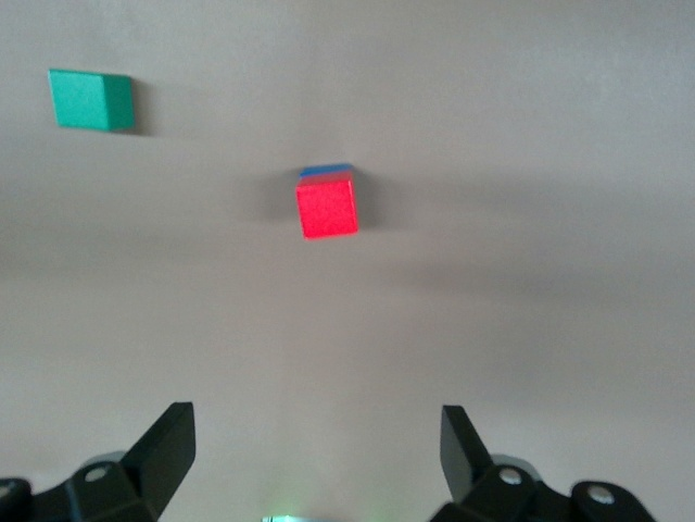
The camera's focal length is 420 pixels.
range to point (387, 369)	54.4 cm
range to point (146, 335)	52.7 cm
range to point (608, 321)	51.6 cm
